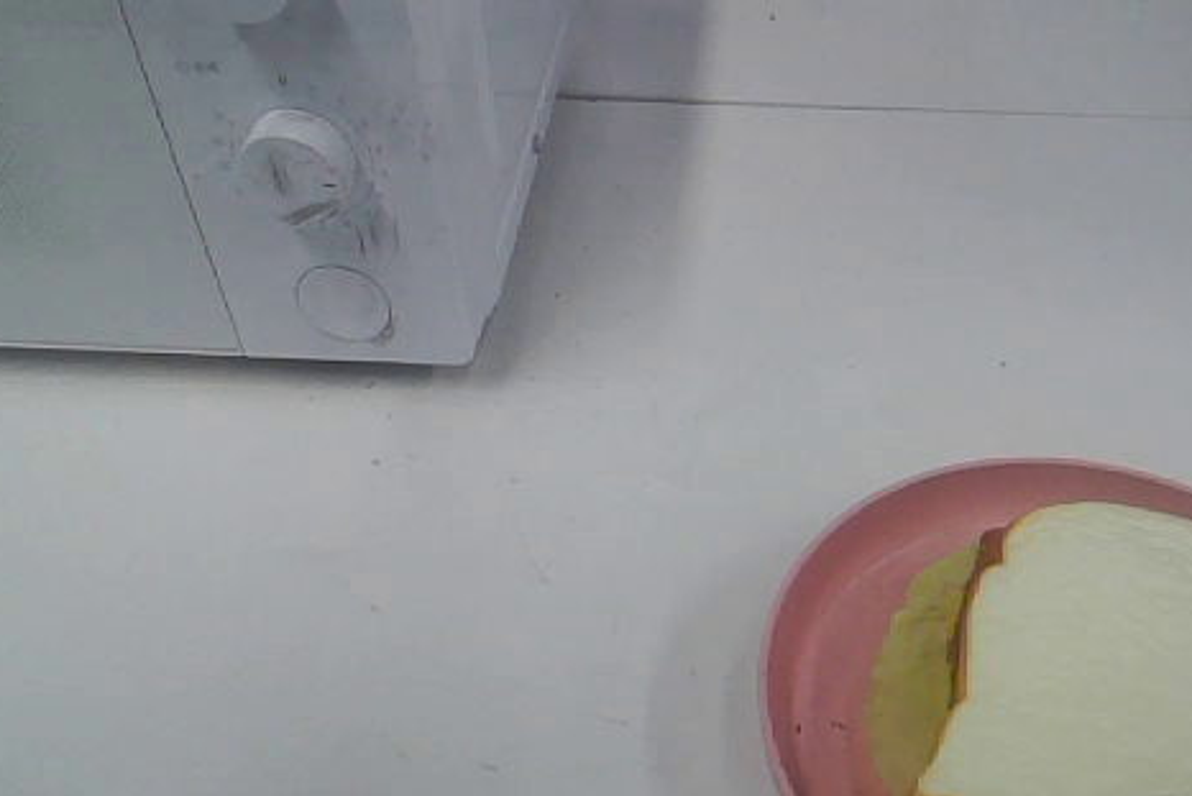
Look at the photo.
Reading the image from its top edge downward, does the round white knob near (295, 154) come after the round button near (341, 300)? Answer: no
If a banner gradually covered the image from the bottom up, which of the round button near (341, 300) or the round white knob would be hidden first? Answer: the round button
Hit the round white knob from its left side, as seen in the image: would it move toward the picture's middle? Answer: yes
